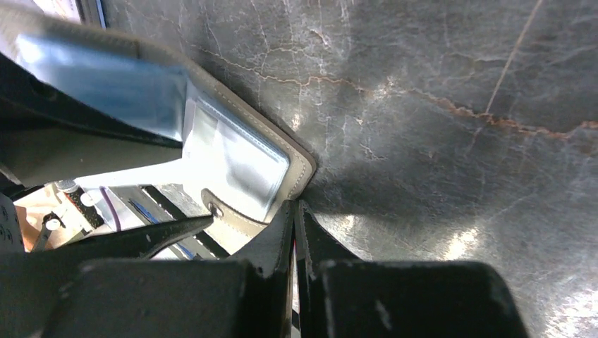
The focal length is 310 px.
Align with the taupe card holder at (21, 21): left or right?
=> Left
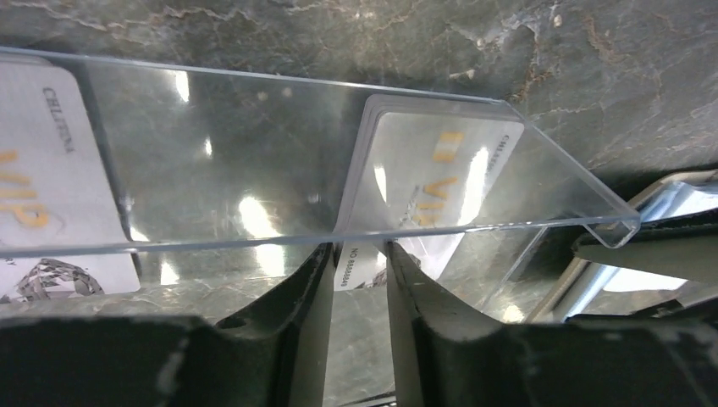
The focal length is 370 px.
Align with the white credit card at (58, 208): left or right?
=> Left
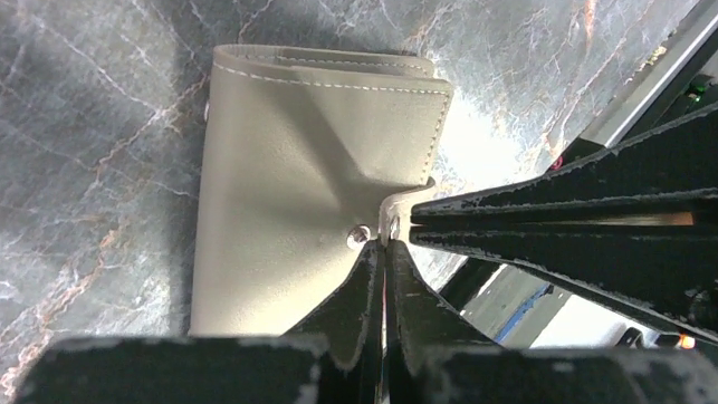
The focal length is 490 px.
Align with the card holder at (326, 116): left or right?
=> Left
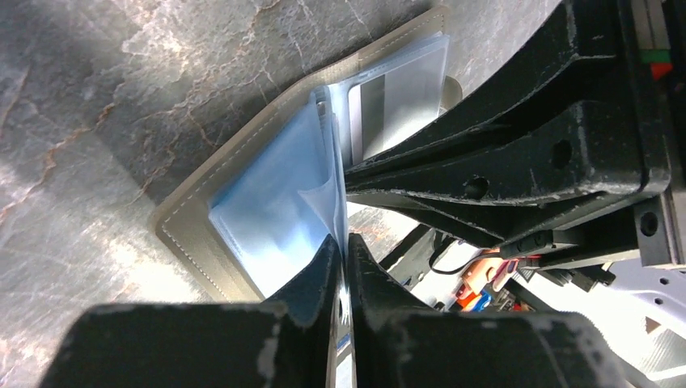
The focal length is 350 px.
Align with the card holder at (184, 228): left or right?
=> Left
